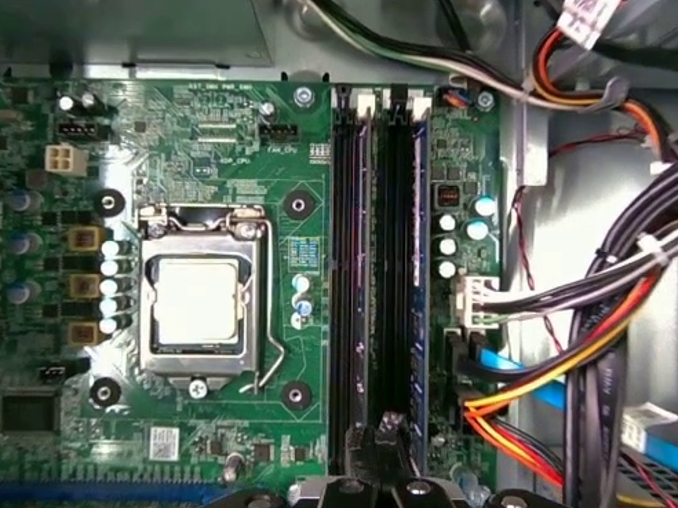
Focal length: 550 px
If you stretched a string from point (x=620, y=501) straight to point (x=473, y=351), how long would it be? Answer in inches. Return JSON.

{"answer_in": 2.6}

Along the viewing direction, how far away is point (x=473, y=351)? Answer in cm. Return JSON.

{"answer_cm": 20.6}

